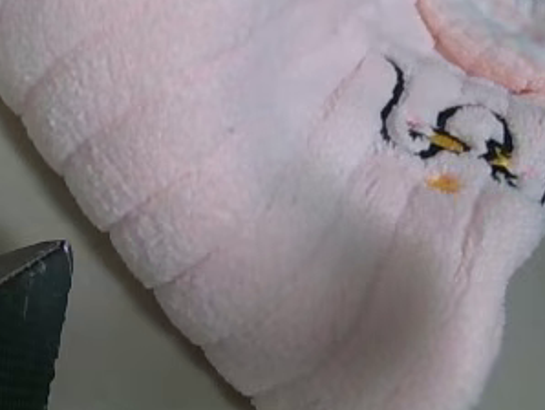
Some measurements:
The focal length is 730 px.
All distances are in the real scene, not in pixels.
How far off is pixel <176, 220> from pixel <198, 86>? 0.021 metres
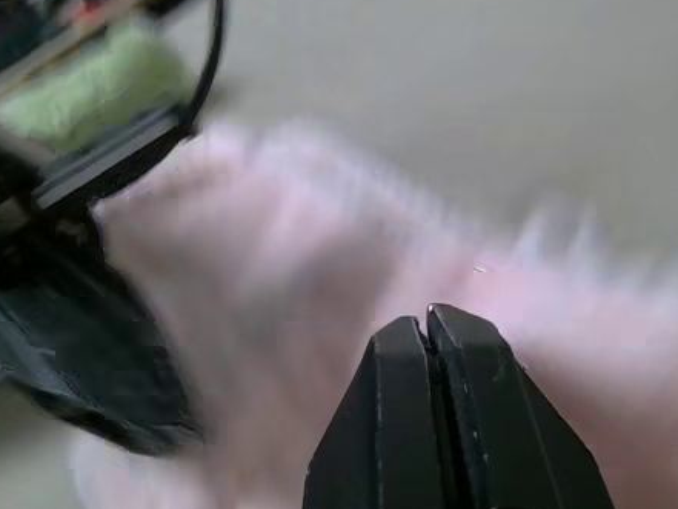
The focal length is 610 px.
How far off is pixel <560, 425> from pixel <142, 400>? 0.099 metres
